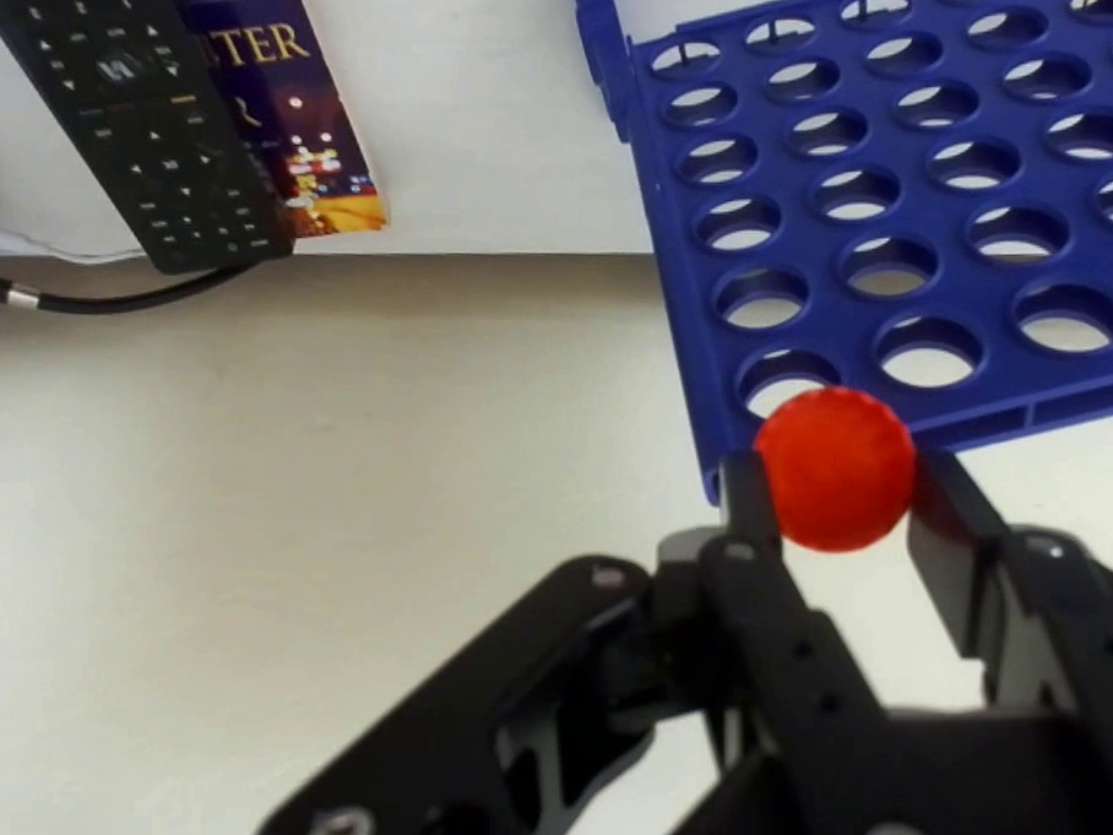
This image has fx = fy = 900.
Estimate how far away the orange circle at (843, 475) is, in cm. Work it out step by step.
Real size ≈ 3.1 cm
Edge pixels: (816, 388), (865, 547)
Size in the image = √((865 − 816)² + (547 − 388)²) = 166 px
Distance from the camera = focal length × real size / size in the image = 900 × 3.1 / 166 = 16.8 cm
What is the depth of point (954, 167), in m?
0.265
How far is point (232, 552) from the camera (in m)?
0.379
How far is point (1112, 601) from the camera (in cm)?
10.8
